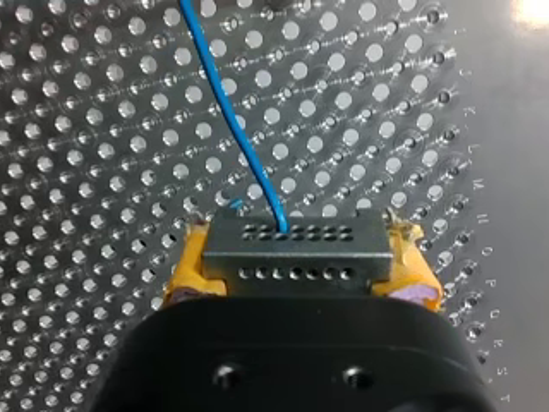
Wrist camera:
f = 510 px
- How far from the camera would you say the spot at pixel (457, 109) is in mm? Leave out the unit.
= 270
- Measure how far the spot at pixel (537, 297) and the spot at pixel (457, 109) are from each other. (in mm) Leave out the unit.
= 122
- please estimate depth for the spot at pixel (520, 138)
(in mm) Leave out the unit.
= 270
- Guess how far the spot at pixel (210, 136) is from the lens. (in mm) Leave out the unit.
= 295
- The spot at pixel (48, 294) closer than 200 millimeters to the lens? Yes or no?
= no
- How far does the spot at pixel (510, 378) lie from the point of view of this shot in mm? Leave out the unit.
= 313
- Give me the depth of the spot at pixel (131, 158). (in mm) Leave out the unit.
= 307
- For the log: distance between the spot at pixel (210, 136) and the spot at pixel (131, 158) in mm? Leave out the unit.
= 51
